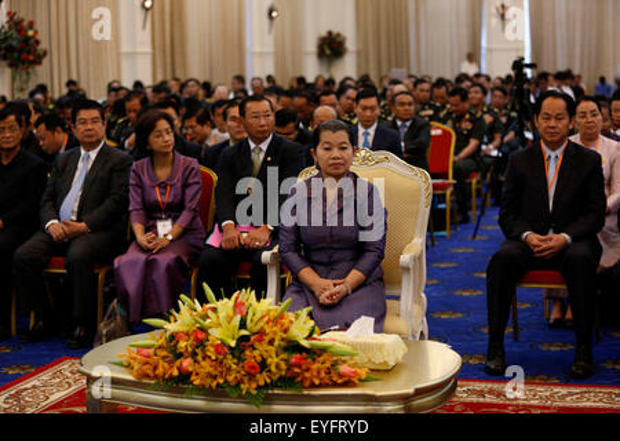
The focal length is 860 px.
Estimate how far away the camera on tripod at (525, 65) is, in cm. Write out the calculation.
Edges: (511, 66), (537, 64)
Physical span ≈ 21.9 cm
Span in pixels = √((537 − 511)² + (66 − 64)²) = 26 px
Depth = focal length × physical span ÷ span in pixels = 860 × 21.9 ÷ 26 = 724.4 cm
